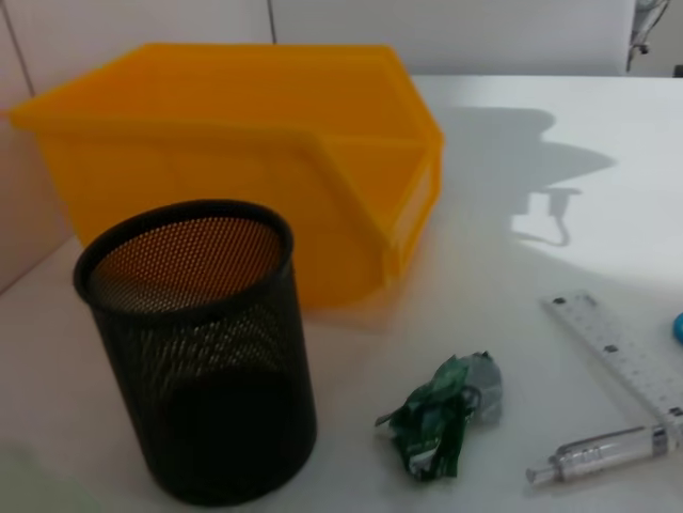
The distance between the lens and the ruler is 331 mm.
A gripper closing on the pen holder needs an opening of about 73 mm.
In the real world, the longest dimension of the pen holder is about 128 mm.
